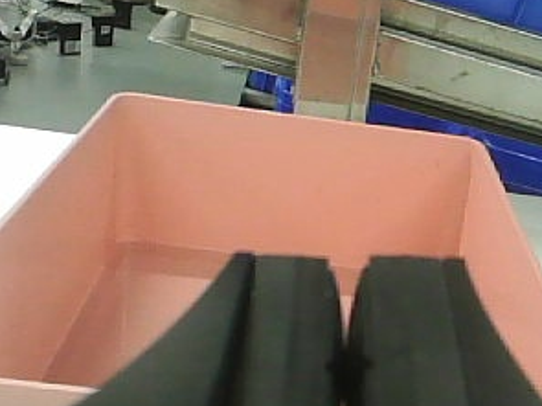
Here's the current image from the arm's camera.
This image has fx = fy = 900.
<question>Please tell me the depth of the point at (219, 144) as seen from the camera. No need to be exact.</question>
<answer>56cm</answer>
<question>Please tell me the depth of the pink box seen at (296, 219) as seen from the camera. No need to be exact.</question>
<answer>58cm</answer>
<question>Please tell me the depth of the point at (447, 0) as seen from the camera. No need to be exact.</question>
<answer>80cm</answer>
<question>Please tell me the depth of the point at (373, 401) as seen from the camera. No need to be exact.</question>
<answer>9cm</answer>
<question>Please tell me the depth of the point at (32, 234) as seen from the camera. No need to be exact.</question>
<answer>42cm</answer>
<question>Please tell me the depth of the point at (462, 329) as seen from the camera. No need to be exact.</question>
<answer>10cm</answer>
